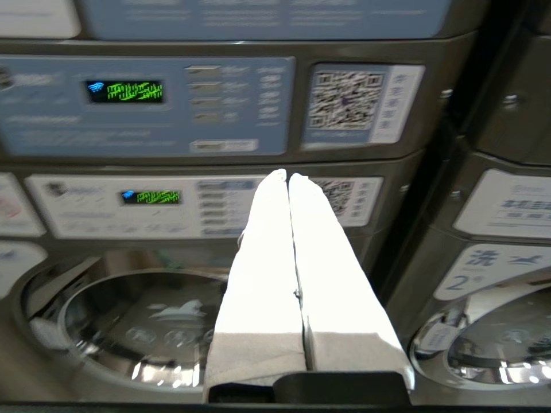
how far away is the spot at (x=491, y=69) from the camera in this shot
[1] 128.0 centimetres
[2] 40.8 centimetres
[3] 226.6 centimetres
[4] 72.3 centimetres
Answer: 2
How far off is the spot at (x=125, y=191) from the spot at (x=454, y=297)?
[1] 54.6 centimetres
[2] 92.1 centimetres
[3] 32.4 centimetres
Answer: 1
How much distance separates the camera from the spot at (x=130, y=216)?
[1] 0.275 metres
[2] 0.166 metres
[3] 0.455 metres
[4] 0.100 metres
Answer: 3
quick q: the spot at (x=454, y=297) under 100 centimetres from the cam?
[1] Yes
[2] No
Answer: 1
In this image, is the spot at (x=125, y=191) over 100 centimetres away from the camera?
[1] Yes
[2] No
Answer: 2
